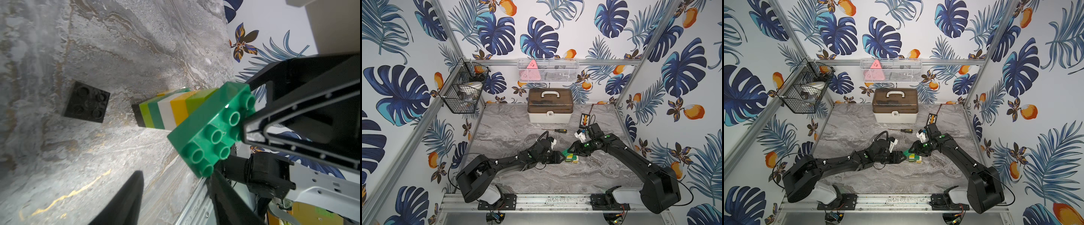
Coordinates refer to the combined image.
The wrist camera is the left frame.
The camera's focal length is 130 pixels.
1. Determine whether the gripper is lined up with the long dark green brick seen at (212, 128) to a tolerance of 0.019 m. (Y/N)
N
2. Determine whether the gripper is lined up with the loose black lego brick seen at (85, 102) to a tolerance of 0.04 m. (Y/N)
N
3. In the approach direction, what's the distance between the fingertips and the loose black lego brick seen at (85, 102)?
Roughly 4.6 cm ahead of the tips.
